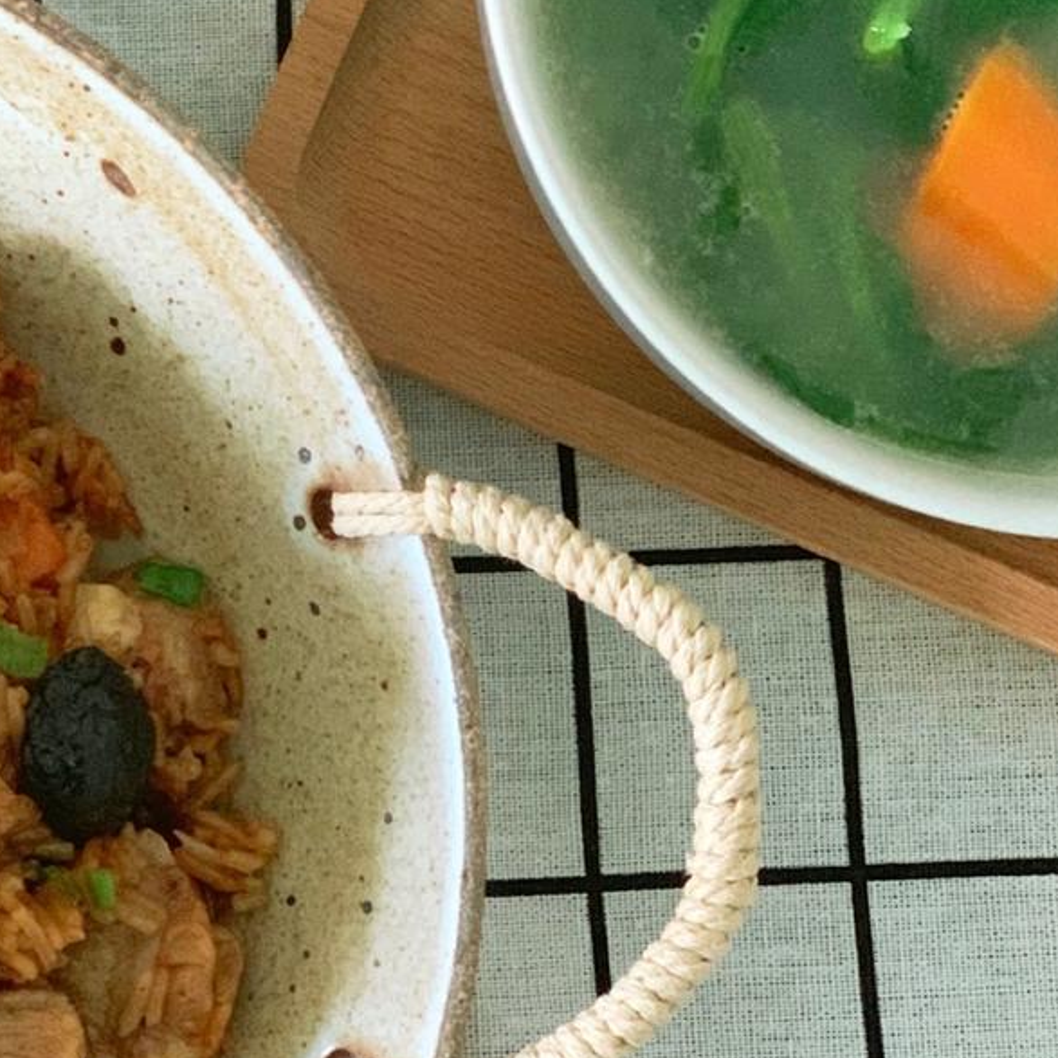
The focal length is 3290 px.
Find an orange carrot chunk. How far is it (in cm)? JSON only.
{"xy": [1004, 204], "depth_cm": 42.8}
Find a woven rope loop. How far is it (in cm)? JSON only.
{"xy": [711, 815], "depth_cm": 37.5}
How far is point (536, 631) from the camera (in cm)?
47.3
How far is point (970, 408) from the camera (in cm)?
42.8
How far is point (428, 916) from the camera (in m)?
0.401
